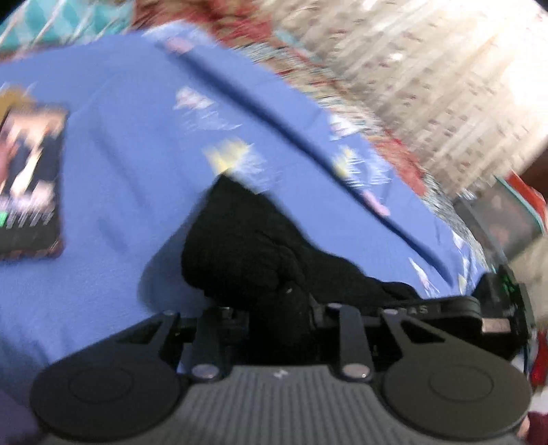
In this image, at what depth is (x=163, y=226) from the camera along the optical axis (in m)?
0.203

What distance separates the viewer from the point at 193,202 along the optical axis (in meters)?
0.245

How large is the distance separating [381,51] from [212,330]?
1.511 meters

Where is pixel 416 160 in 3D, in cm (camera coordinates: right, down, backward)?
(63.0, -35.5, -103.3)

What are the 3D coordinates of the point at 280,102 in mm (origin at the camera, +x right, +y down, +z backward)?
(1, -322, -556)

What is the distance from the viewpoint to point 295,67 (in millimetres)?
679

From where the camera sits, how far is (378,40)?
3.250 feet

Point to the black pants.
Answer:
(247,246)

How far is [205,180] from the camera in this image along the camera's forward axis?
27.7cm

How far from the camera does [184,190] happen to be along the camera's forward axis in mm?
245

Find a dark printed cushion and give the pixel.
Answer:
[27, 185]

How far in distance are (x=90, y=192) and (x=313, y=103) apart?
1.983ft

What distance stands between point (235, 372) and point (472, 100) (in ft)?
5.703

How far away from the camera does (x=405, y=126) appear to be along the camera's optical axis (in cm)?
128.5

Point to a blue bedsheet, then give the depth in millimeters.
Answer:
[120,164], 206 millimeters

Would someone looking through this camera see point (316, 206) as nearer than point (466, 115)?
Yes

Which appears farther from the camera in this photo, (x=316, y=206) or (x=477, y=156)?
(x=477, y=156)

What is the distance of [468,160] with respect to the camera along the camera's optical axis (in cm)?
127.2

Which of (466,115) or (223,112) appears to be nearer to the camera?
(223,112)

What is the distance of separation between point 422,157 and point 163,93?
152.1 cm
